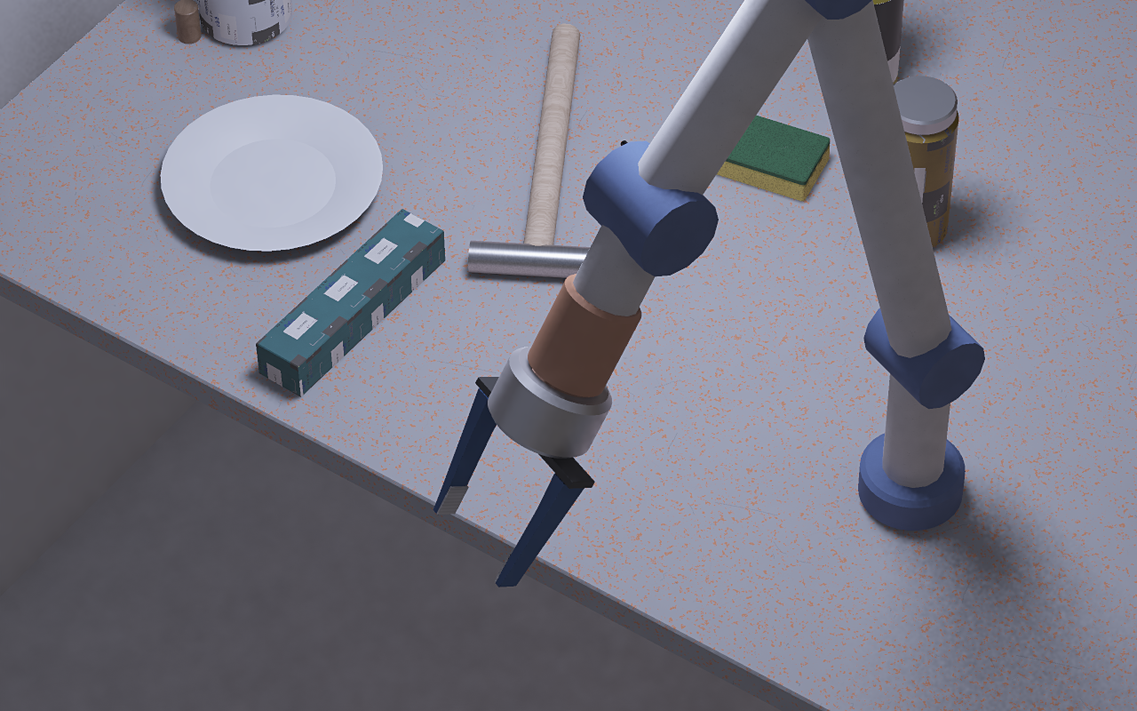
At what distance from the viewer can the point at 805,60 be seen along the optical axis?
9.849 feet

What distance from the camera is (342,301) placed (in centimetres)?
276.3

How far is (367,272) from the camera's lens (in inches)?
109.62

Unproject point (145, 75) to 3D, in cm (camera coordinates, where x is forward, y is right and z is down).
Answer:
(299.8, -36.9, -24.4)

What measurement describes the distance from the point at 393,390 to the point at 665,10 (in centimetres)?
50.4

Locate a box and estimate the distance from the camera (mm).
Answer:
[350,302], 2762 mm

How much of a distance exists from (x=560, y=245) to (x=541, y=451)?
55.2cm

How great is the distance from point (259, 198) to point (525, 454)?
1.186 feet

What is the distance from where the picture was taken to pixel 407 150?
115.42 inches

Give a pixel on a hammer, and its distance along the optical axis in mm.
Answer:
[544, 180], 2869 mm

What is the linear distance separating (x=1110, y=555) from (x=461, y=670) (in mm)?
1124

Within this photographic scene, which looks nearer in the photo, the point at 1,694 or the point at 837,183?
the point at 837,183

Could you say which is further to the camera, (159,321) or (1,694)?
(1,694)

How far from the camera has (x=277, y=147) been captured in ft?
9.614

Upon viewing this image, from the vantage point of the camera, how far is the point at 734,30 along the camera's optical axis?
2183 millimetres

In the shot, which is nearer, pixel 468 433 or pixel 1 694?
pixel 468 433

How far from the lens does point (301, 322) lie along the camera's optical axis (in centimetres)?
274.8

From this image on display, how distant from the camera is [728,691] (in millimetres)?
3579

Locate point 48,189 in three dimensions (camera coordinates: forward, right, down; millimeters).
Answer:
(2904, -440, -140)
